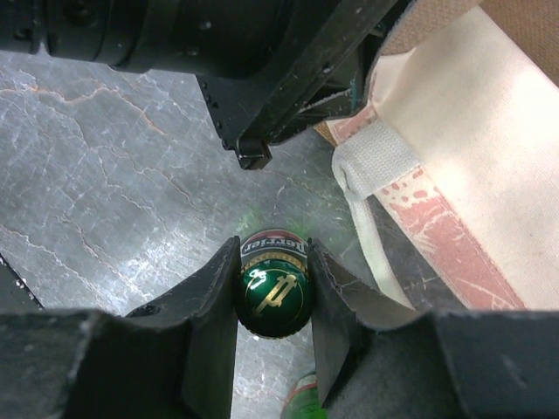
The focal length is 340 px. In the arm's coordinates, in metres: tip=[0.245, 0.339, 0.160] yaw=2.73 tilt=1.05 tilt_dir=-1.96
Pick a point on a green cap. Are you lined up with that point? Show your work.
Green cap: pixel (272, 295)
Spot straight below the gripper: (275, 249)
Offset right in the picture ≈ 0.001 m
Offset up in the picture ≈ -0.017 m
Picture right, in the arm's axes = (cos(yaw), sin(yaw)) = (cos(2.73), sin(2.73)) = (-0.916, 0.400)
Picture up, in the arm's axes = (-sin(yaw), cos(yaw)) = (-0.400, -0.916)
Move = offset right × picture right + offset up × picture up = 0.001 × (-0.916, 0.400) + (-0.017) × (-0.400, -0.916) = (0.006, 0.016) m
Target = tip + move = (0.245, 0.339) + (0.006, 0.016) = (0.251, 0.355) m
Length of the move = √(0.006² + 0.016²) = 0.017 m
Lined up (within 0.02 m)? 0.017 < 0.02, so yes
